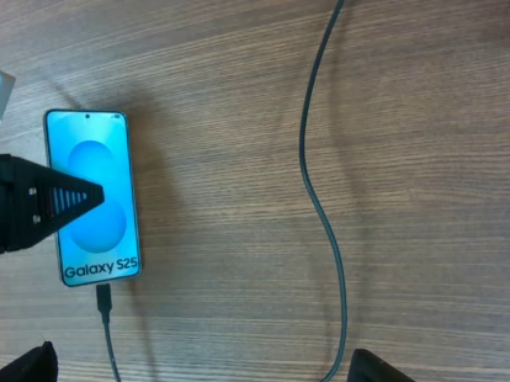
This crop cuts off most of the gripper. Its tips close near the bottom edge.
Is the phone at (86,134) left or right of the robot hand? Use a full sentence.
Horizontally, the phone at (86,134) is offset from the gripper to the left.
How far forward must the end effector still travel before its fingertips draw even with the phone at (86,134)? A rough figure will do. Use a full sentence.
For the fingertips to be even with the phone at (86,134), the arm must advance 26 centimeters.
